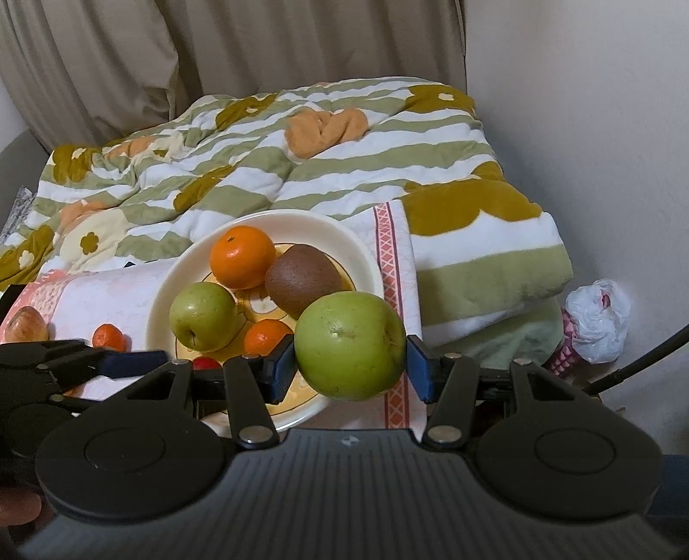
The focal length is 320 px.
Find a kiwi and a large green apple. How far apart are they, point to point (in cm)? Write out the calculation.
Kiwi: pixel (302, 275), depth ≈ 23.3 cm
Large green apple: pixel (350, 341), depth ≈ 11.4 cm
Difference in the image plane ≈ 4.0 cm
Depth difference = 23.3 - 11.4 = 11.9 cm
Straight-line distance = √(difference in the image plane² + depth difference²) = √(4.0² + 11.9²) = 12.6 cm
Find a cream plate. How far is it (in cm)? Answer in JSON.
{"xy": [288, 228], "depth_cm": 29.5}
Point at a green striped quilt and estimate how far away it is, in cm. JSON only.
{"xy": [137, 199], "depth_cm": 76.7}
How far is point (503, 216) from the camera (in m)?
0.401
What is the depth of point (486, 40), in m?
0.766
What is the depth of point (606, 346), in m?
0.434
